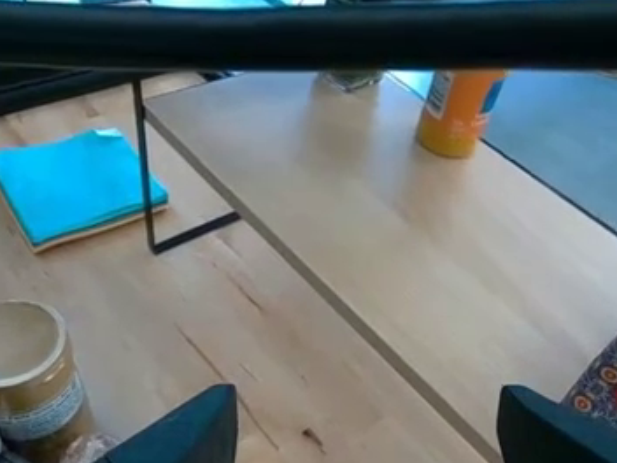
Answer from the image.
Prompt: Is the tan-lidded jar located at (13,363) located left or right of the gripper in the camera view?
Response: left

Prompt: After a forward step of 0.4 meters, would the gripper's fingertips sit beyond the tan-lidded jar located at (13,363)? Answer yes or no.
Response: yes

